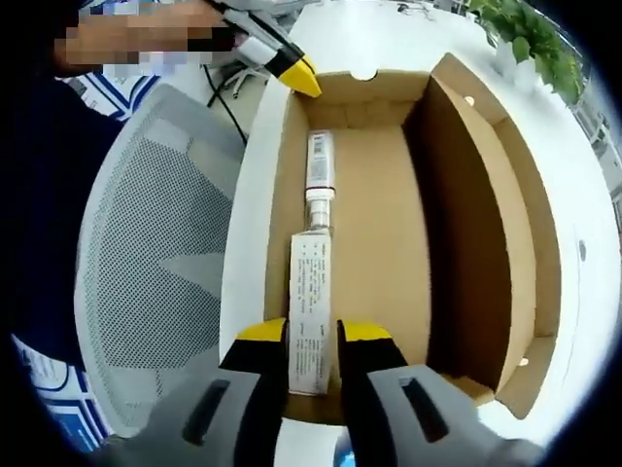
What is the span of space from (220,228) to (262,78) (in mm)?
2196

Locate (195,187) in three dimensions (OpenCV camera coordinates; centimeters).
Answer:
(-15.7, -5.8, 24.2)

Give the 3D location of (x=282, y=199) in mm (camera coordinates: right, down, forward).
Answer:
(-21, -21, 141)

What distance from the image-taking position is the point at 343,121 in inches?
9.00

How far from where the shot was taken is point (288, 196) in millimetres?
153

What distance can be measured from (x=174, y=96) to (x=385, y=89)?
26.4cm

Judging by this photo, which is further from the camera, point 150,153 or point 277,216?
point 150,153

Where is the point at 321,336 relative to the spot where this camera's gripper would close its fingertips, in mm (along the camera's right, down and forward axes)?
(-5, 13, -8)

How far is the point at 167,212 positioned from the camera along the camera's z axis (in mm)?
210

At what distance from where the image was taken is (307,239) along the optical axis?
14.0 cm

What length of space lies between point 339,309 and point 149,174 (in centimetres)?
26.6

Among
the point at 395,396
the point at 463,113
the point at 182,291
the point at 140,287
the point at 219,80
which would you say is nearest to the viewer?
the point at 395,396

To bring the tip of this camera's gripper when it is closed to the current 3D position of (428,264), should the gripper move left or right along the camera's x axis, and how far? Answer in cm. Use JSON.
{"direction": "right", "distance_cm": 10.0}

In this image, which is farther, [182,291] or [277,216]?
[182,291]

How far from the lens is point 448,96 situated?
0.129 m

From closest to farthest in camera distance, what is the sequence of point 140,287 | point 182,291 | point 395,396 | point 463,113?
point 395,396 → point 463,113 → point 140,287 → point 182,291

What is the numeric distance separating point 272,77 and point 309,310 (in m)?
0.427

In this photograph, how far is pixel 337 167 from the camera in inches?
8.80

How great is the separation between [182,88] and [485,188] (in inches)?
86.66

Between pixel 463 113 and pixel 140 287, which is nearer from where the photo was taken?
pixel 463 113

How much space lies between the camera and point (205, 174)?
0.252 m

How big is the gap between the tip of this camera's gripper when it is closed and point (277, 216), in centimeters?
7.3

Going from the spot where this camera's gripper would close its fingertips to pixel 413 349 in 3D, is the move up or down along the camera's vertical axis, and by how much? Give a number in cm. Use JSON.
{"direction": "down", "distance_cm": 5.6}

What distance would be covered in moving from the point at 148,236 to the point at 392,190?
285 mm

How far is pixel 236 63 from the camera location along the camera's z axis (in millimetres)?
1582

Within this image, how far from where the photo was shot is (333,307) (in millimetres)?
179

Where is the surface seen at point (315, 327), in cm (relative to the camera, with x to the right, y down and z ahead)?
(0.2, 6.3, 12.2)
